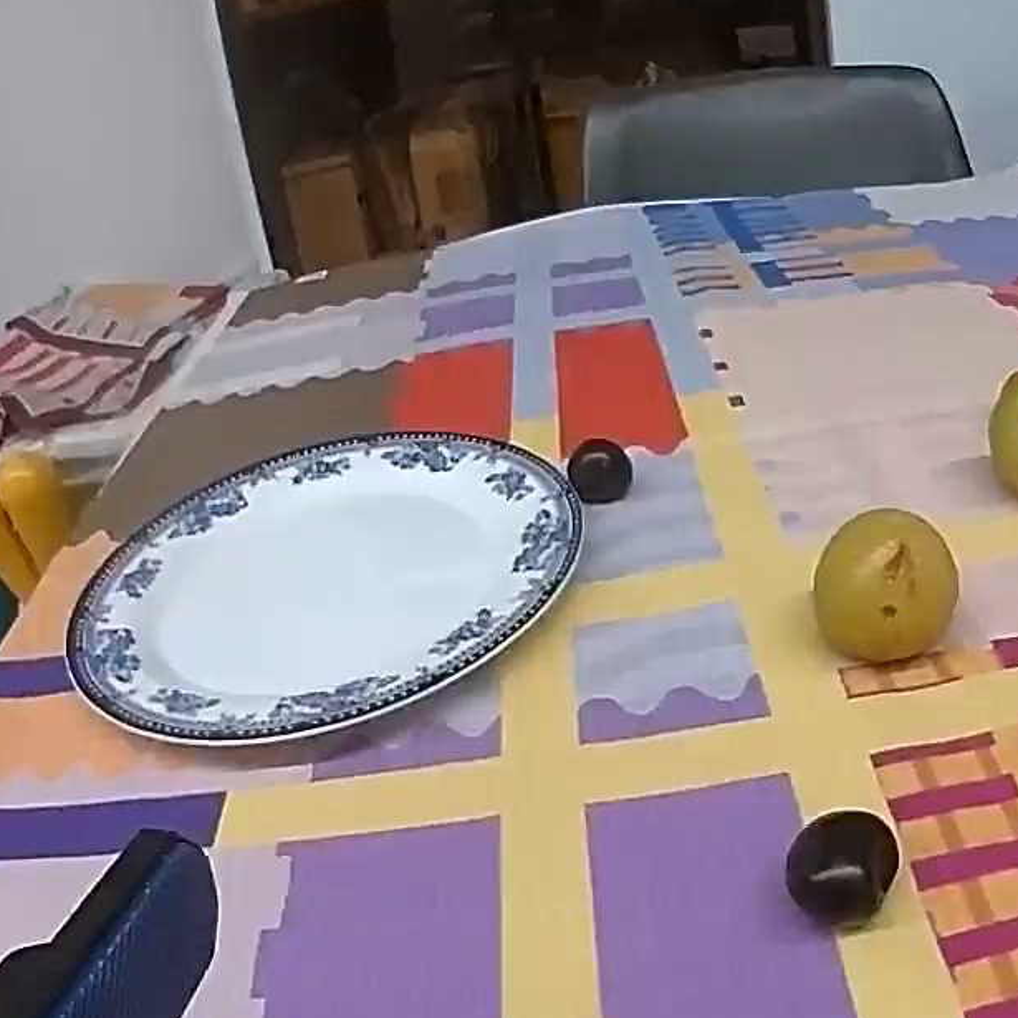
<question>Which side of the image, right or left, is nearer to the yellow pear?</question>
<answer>right</answer>
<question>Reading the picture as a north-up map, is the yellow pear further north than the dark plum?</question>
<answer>yes</answer>
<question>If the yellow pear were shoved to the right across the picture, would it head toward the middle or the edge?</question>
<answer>the edge</answer>
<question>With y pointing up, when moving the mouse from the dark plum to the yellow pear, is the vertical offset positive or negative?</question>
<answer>positive</answer>
